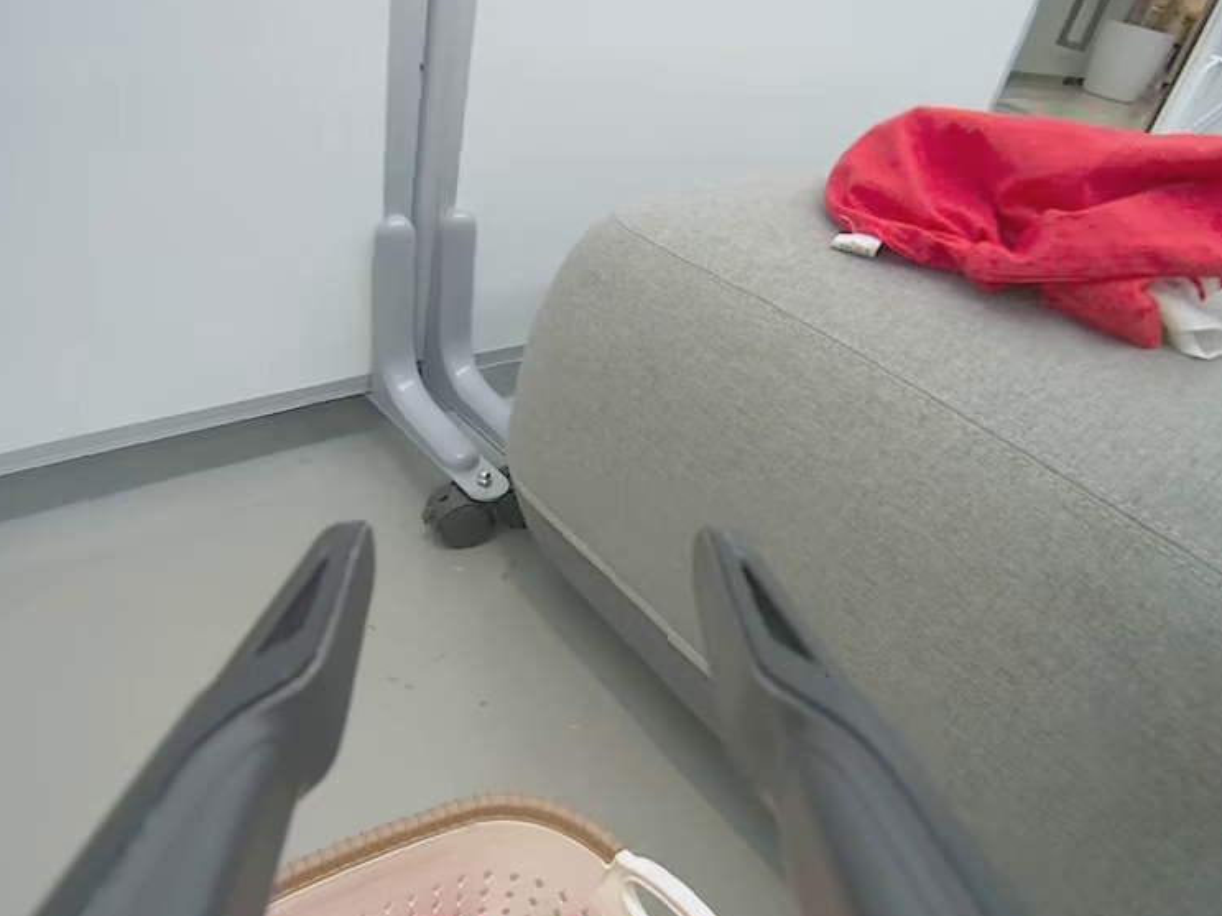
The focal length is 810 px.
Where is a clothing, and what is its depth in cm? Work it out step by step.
Location: (1076, 209)
Edges: (1090, 325), (1106, 128)
Size in the image = sqrt((1106 - 1090)**2 + (325 - 128)**2) = 198 px
Physical size ~ 10.0 cm
Distance from the camera = focal length * physical size / size in the image = 810 * 10.0 / 198 = 40.9 cm
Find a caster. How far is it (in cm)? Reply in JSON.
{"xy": [454, 513], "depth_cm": 71.0}
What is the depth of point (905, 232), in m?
0.437
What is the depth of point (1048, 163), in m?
0.403
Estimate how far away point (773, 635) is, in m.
0.088
